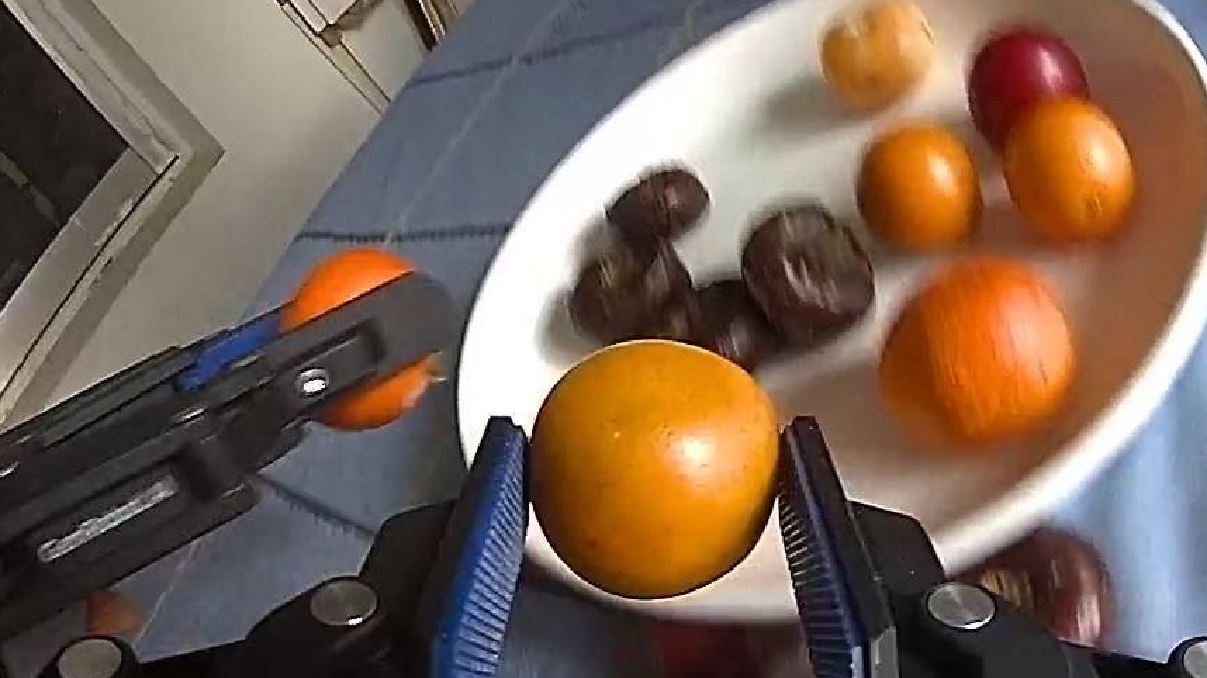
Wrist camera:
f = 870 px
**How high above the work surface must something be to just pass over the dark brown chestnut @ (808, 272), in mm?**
46

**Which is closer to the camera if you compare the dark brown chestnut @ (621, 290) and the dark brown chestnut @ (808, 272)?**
dark brown chestnut @ (808, 272)

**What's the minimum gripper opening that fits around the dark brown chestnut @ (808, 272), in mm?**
34

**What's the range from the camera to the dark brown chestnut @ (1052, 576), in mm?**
155

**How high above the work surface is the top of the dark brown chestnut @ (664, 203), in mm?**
33

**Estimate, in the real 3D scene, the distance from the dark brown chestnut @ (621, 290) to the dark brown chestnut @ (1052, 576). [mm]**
169

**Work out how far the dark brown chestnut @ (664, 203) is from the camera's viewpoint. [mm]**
310

